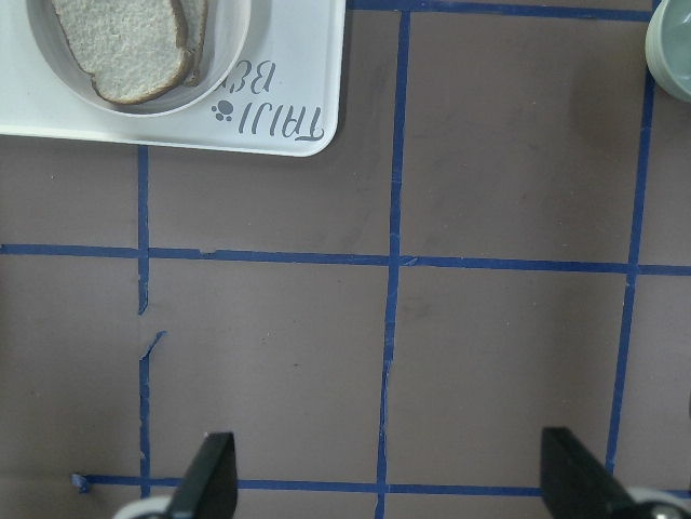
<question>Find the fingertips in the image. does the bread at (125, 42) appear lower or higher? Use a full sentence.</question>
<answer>The bread at (125, 42) is higher in the image.</answer>
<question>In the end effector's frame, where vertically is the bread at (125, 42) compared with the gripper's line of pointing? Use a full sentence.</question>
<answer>From the hand camera's perspective, the bread at (125, 42) is offset from the gripper centerline by 21.3 cm up.</answer>
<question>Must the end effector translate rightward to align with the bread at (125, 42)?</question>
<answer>no</answer>
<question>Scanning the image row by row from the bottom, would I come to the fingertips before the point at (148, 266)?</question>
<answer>Yes.</answer>
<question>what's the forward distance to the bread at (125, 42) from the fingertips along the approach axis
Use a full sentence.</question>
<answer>The axial distance from the jaws to the bread at (125, 42) is 29.7 cm.</answer>
